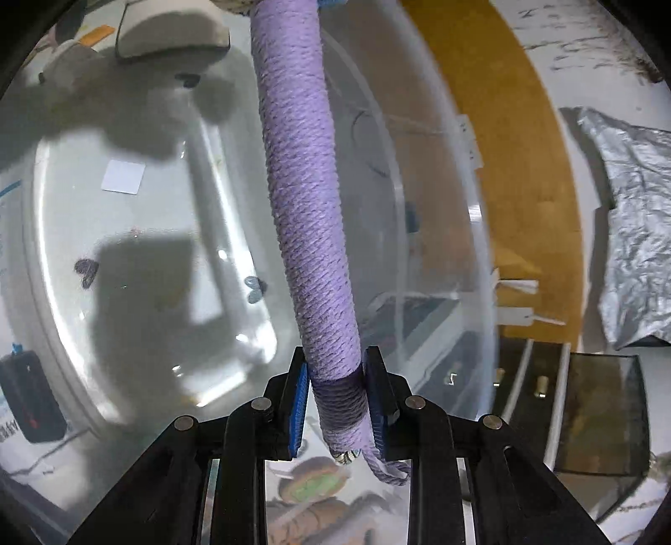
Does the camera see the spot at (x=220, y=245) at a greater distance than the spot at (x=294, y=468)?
No
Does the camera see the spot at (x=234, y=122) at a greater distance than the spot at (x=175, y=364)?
Yes
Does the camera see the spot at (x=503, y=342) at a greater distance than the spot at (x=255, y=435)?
Yes
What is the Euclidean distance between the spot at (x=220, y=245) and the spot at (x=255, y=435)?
0.202 m
